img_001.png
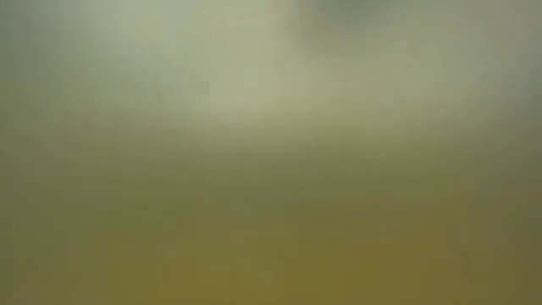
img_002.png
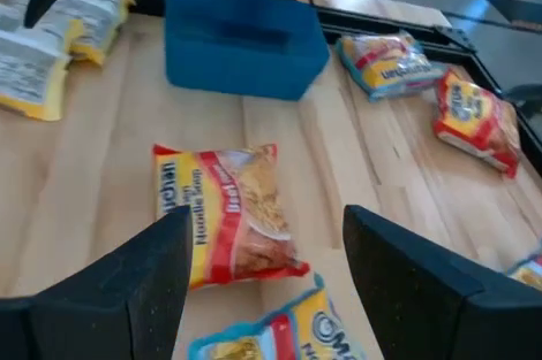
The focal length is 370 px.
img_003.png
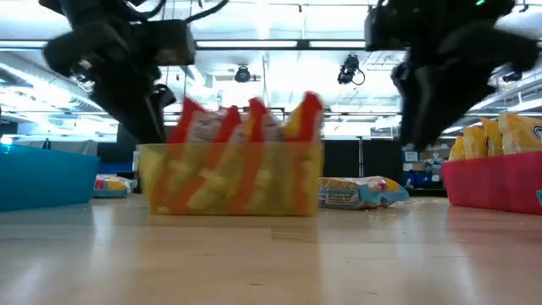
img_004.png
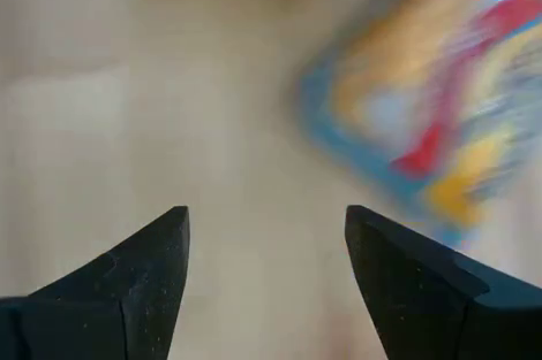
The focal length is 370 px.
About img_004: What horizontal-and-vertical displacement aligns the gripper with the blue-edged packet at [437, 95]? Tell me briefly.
Just 10 cm right and 1 cm up.
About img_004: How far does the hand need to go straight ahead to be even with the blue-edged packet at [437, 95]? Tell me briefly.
11 cm more.
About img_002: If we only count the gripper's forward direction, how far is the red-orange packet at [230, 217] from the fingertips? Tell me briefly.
Approximately 15 cm.
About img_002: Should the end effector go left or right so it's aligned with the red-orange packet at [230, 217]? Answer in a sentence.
That's left.
